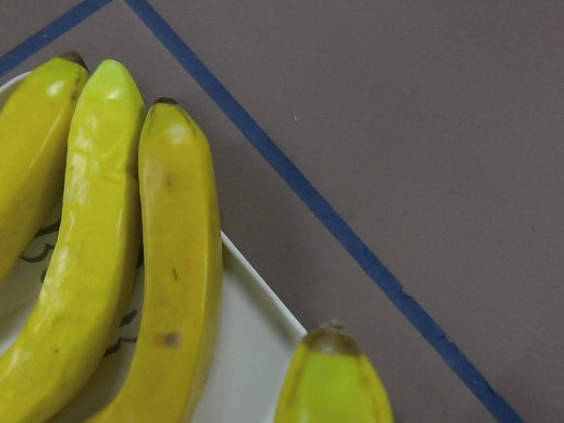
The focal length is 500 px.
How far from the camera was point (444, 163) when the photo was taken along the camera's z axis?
0.270 meters

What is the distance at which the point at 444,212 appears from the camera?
0.867 ft

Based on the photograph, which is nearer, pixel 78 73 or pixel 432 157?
pixel 78 73

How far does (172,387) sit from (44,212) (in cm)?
10.5

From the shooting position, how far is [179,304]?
205 mm

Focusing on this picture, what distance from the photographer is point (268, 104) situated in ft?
0.904

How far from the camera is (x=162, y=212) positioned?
0.693 ft

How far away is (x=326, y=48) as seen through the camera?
11.20 inches

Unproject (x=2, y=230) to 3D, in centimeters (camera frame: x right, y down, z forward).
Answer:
(-12.2, 0.8, 22.1)

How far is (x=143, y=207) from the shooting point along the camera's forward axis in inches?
8.44

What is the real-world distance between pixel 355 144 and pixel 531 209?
101 mm

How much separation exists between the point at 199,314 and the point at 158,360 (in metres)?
0.025

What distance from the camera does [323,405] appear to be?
137mm

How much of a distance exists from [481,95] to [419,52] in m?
0.043

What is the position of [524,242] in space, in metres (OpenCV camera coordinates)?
(0.129, 0.016, 0.262)

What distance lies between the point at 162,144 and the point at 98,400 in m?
0.122

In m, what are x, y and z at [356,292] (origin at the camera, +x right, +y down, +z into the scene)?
(0.038, 0.041, 0.253)

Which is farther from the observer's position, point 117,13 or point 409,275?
point 117,13

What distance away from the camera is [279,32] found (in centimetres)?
28.6

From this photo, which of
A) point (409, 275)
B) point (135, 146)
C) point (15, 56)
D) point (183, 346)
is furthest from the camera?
point (15, 56)

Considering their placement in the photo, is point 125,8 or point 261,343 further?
point 125,8

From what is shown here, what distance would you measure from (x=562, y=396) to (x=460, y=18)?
214 millimetres

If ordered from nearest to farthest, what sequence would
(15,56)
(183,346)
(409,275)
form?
(183,346) → (409,275) → (15,56)
